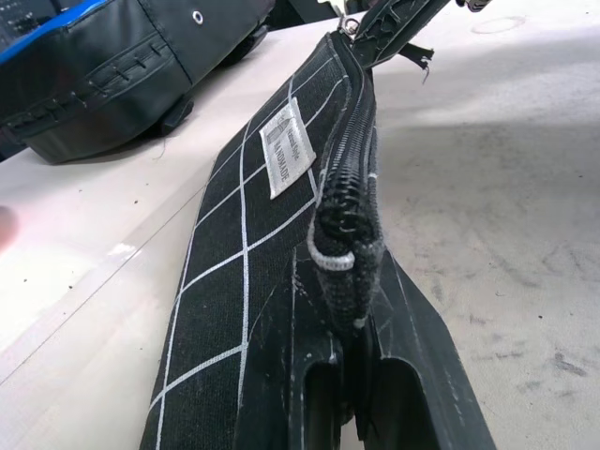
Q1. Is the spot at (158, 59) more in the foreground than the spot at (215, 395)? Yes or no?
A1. No

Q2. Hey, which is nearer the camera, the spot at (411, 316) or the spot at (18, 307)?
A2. The spot at (411, 316) is closest.

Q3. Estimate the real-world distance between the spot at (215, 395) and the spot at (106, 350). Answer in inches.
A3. It comes to 3.4 inches.

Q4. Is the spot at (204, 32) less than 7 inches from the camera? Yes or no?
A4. No

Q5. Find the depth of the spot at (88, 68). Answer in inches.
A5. Depth: 12.3 inches.

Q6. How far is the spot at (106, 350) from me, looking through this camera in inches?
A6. Approximately 6.6 inches.

